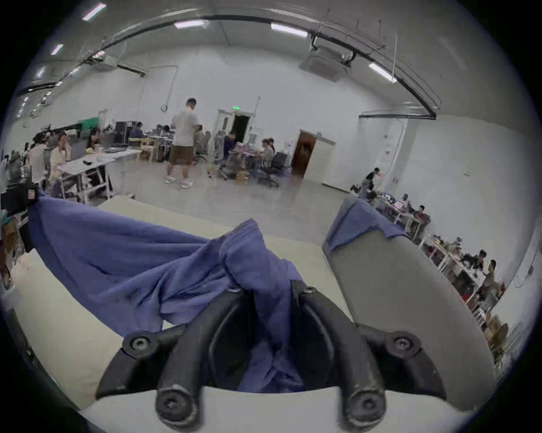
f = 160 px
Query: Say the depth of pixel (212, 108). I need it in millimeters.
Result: It's about 5462mm away.
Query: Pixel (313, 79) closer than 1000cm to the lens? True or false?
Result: True
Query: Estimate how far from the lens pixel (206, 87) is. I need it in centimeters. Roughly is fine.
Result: 499cm.
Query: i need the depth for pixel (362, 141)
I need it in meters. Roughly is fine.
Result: 6.19m.
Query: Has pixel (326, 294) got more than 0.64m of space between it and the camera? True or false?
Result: True
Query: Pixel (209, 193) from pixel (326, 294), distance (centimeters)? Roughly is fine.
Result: 271cm
